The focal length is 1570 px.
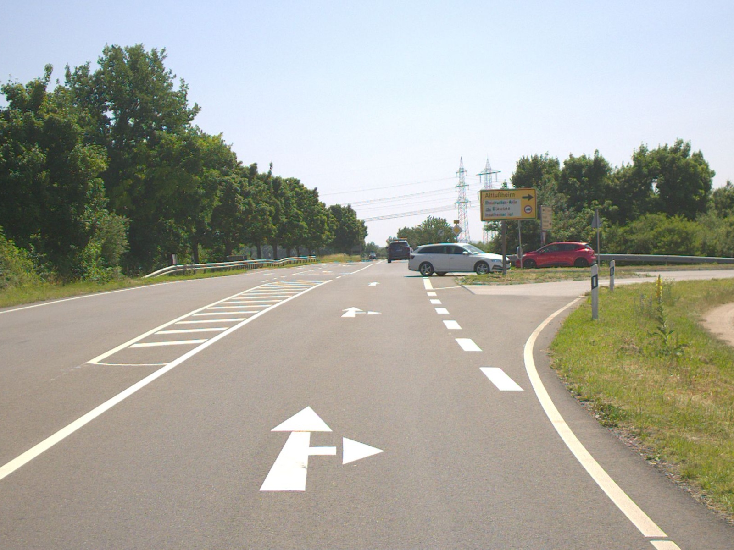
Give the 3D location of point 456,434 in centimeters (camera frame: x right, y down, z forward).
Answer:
(71, 126, 1255)

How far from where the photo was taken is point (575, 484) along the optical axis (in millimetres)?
10110

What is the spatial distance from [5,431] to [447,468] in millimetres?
3778

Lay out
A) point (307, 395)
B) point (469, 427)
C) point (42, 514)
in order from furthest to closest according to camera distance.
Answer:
point (307, 395), point (469, 427), point (42, 514)

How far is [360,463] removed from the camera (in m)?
10.8

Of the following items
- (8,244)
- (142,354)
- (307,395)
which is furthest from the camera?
(8,244)

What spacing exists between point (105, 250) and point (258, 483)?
59523 millimetres

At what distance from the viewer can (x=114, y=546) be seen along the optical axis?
25.8 ft

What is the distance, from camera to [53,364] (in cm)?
1879

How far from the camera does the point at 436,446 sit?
11821 millimetres

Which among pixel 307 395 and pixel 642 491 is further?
pixel 307 395

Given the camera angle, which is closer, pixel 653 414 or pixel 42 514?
pixel 42 514

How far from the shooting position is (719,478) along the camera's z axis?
33.8ft

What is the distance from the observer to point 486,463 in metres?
10.9

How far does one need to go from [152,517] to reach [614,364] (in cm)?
1202

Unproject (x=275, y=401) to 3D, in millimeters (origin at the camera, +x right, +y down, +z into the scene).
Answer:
(-869, 1192, 14902)

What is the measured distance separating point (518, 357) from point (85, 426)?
9.29 m

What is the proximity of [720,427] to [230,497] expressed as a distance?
569cm

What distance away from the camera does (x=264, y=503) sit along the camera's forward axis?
917cm

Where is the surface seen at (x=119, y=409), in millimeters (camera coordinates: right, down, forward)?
(-2235, 1200, 14153)

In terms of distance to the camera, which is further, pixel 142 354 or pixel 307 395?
pixel 142 354

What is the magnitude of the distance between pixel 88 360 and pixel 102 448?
27.0 feet

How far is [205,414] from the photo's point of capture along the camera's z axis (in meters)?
13.8
